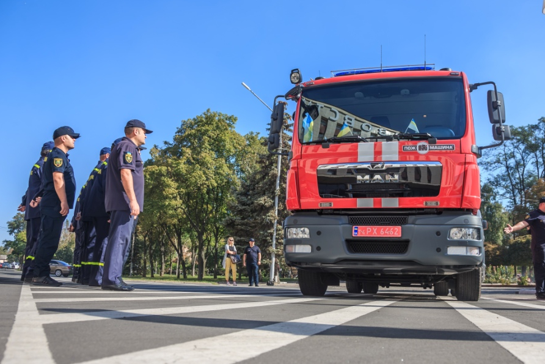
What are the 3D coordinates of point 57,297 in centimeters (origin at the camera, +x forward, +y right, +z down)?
(473, -199, 107)

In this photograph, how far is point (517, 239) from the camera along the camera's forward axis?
4936 centimetres

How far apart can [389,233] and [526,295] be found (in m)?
10.1

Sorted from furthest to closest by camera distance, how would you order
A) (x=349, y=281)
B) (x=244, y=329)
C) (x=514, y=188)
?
1. (x=514, y=188)
2. (x=349, y=281)
3. (x=244, y=329)

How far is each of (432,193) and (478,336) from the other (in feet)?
11.8

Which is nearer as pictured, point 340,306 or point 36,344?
point 36,344

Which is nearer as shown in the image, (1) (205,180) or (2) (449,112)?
(2) (449,112)

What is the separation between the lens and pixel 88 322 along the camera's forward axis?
2837 mm

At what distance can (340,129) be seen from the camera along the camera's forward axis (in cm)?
727

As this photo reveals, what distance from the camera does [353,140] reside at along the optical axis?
707 centimetres

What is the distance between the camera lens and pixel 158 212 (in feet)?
121

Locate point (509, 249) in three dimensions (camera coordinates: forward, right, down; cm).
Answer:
(4923, 2317, 663)

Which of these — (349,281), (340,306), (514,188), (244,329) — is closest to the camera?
(244,329)

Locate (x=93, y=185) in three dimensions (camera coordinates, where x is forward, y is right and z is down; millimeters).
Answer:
(8196, -2878, 58)

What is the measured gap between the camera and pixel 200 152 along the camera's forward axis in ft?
127

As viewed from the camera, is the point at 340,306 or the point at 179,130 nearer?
the point at 340,306

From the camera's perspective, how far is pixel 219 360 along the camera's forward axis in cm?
199

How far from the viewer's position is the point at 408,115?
7128mm

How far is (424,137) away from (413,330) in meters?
3.98

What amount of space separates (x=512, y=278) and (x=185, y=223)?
2505 centimetres

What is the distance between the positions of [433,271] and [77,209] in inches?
261

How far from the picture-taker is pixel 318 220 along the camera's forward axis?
6955mm

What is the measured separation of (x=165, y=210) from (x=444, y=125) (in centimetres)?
3157
